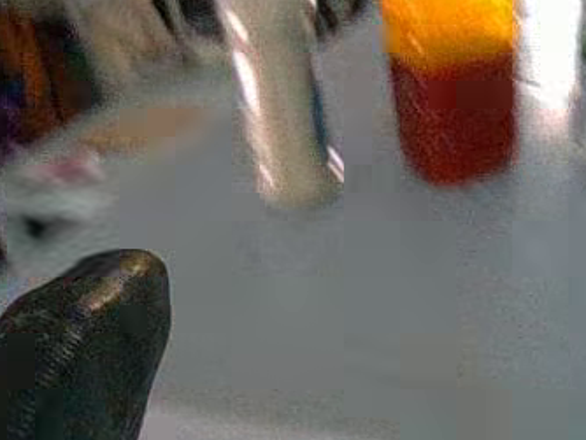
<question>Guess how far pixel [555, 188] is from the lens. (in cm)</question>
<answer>35 centimetres from the camera.</answer>
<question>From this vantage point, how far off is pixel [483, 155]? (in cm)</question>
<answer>About 36 centimetres from the camera.</answer>
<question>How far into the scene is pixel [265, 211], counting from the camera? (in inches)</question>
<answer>15 inches, roughly.</answer>
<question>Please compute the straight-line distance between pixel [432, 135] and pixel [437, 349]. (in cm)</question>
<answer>I'd say 13 centimetres.</answer>
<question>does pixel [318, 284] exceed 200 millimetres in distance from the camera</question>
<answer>yes</answer>
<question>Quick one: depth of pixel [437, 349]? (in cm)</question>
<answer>I'd say 26 centimetres.</answer>
